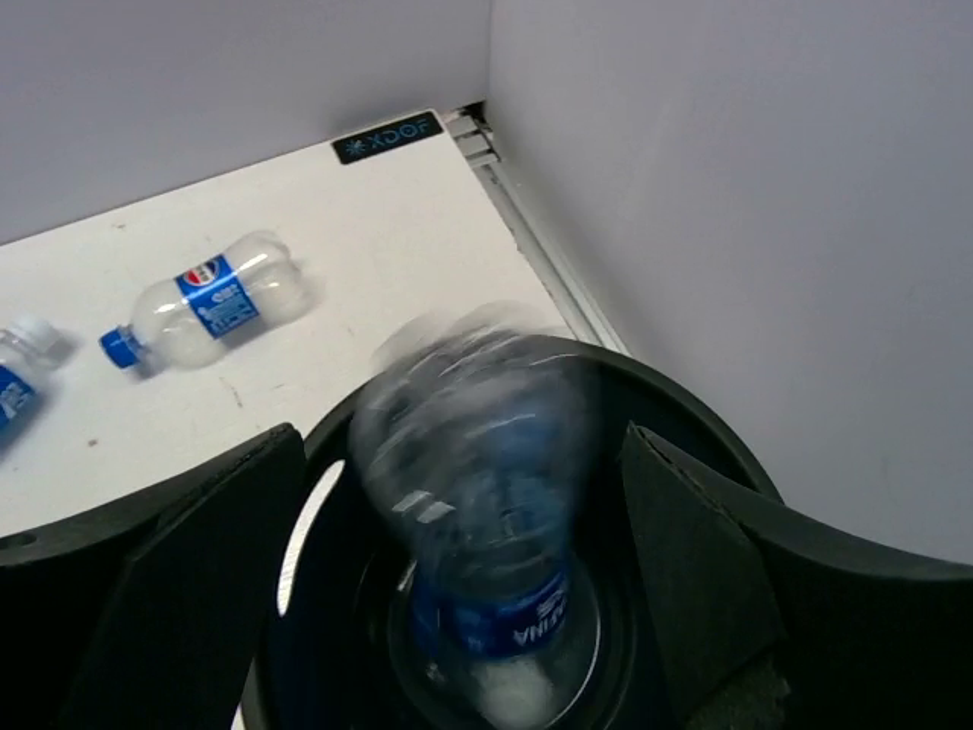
<question>is the blue label at column 210, row 288 left of the jaws
(Y/N)</question>
<answer>Y</answer>
<question>How far are the tips of the gripper jaws from the bottle at column 251, row 285, in cm? No need to be exact. Use a full sentence.</question>
<answer>Measured at the fingertips, my distance to the bottle at column 251, row 285 is 37 cm.</answer>
<question>Estimate the distance from the fingertips to the blue cap at column 119, row 342. I need it in cm. No need to be exact. Reply in plain English.</question>
<answer>Distance from the fingertips to the blue cap at column 119, row 342: 41 cm.</answer>
<question>What's the distance to the blue label at column 210, row 288 from the camera position, in cm? No need to be exact. Use a full sentence.</question>
<answer>The blue label at column 210, row 288 lies at roughly 45 cm from the camera.</answer>
